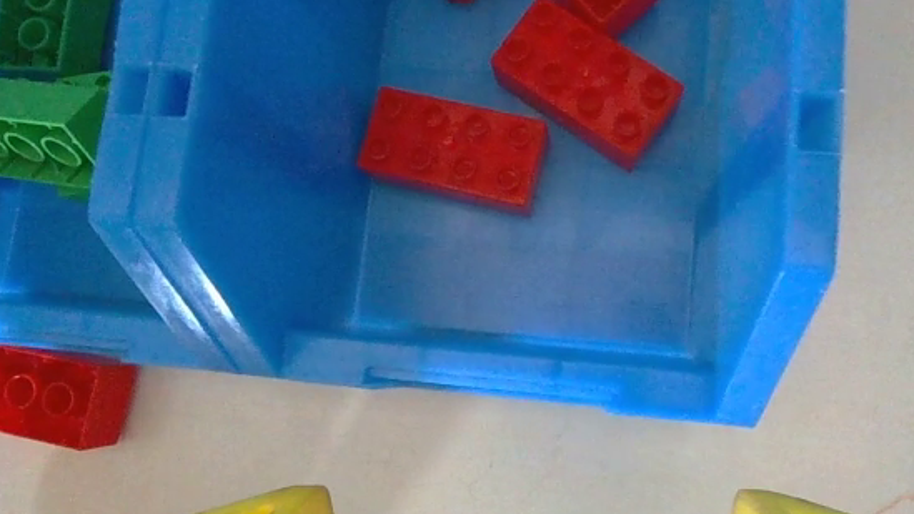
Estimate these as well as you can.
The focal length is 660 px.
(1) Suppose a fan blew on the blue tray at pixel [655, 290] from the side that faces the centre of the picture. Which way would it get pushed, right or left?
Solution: right
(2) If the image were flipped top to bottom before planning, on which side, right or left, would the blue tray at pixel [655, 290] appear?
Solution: right
